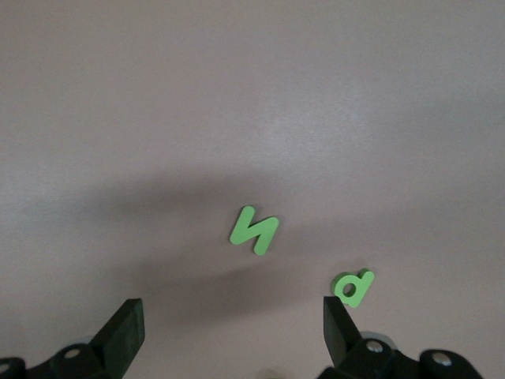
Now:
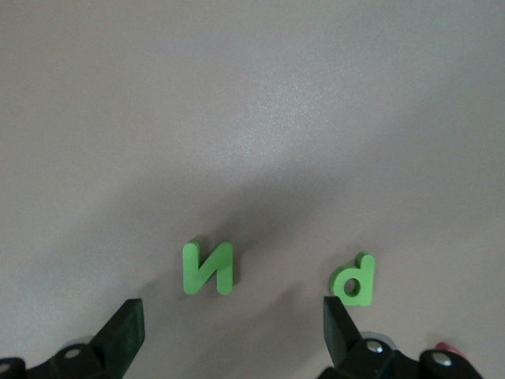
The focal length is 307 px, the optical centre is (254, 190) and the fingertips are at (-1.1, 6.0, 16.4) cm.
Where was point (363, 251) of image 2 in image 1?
[366, 267]
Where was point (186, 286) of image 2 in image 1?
[232, 236]
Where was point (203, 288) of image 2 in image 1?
[244, 243]
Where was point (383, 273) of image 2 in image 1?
[378, 287]
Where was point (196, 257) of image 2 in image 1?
[250, 219]
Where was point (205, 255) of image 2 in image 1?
[256, 220]
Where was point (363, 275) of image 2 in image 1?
[360, 283]
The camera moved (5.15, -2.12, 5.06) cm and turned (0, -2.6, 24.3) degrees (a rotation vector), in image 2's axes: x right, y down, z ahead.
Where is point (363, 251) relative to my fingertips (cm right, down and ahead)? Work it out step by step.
Match in image 1: (366, 267)
Lens distortion: small
With the camera's turn undone = (366, 267) rotated by (0, 2.6, -24.3) degrees = (404, 212)
Parallax in x = 404 − 363 = 41 px
Pixels from centre = 404 − 254 = 150 px
Depth = (focal length × move right − pixels from centre × move ahead) / parallax = (307 × 5.15 − 150 × 5.06) / 41 = (1581.05 − 759) / 41 = 822.05 / 41 = 20.0 cm
Right of the camera = (x − centre x) × depth / focal length = (363 − 254) × 20.0 / 307 = 7.1 cm
Down from the camera = (y − centre y) × depth / focal length = (251 − 190) × 20.0 / 307 = 4.0 cm
From the fingertips = (right, down, depth) − fingertips = (7.1, 4.0, 20.0) − (-1.1, 6.0, 16.4) = (8.2, -2.0, 3.6) cm
Is that point where the fingertips would close? no
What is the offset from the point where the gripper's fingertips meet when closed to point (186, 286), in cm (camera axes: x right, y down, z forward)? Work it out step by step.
Match in image 1: (232, 236)
Lens distortion: small
With the camera's turn undone = (232, 236) rotated by (0, 2.6, -24.3) degrees = (266, 238)
Parallax in x = 266 − 186 = 80 px
Pixels from centre = 266 − 254 = 12 px
Depth = (focal length × move right − pixels from centre × move ahead) / parallax = (307 × 5.15 − 12 × 5.06) / 80 = (1581.05 − 60.72) / 80 = 1520.33 / 80 = 19.0 cm
Right of the camera = (x − centre x) × depth / focal length = (186 − 254) × 19.0 / 307 = -4.2 cm
Down from the camera = (y − centre y) × depth / focal length = (286 − 190) × 19.0 / 307 = 5.9 cm
From the fingertips = (right, down, depth) − fingertips = (-4.2, 5.9, 19.0) − (-1.1, 6.0, 16.4) = (-3.1, -0.1, 2.6) cm
Is that point where the fingertips would close? no
